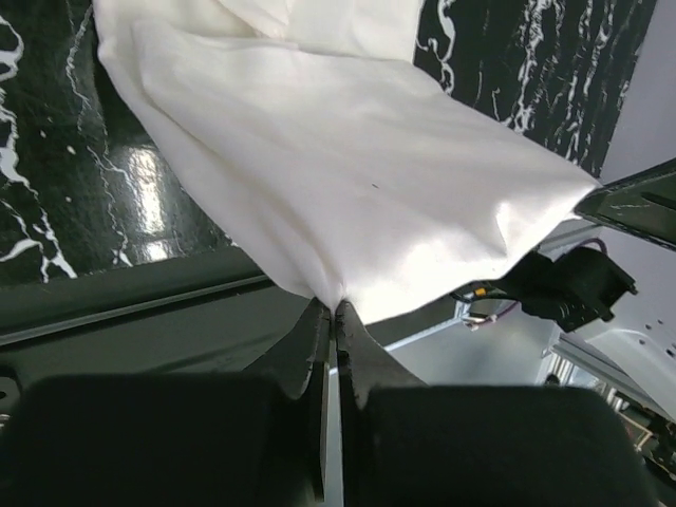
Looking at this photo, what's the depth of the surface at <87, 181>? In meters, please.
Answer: 0.251 m.
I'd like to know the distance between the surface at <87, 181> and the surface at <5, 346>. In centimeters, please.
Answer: 12.1 cm.
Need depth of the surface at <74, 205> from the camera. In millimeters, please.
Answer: 252 mm.
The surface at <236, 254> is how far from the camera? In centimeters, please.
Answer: 33.0 cm.
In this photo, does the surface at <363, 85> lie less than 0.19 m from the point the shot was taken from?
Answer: No.
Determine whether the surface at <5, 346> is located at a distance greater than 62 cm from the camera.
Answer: No.
